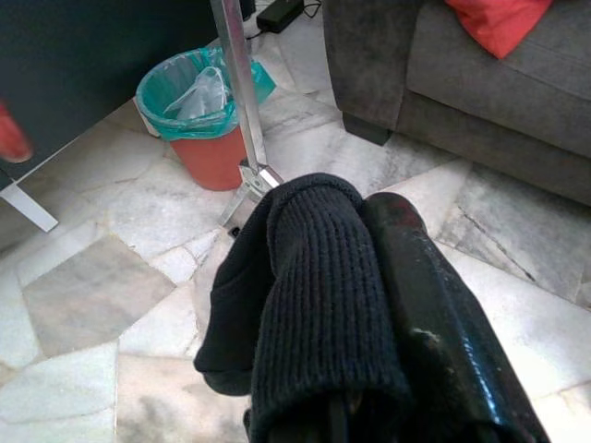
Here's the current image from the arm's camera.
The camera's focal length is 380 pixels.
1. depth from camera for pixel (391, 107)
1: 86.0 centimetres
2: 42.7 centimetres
1
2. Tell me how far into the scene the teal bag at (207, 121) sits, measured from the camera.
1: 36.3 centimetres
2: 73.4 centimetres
2
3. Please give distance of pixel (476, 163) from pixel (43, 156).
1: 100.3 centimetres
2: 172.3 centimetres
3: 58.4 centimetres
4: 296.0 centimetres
1
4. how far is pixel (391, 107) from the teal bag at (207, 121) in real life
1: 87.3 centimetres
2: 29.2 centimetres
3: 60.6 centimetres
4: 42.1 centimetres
4
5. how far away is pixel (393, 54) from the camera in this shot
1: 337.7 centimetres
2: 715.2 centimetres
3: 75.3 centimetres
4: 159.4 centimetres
3
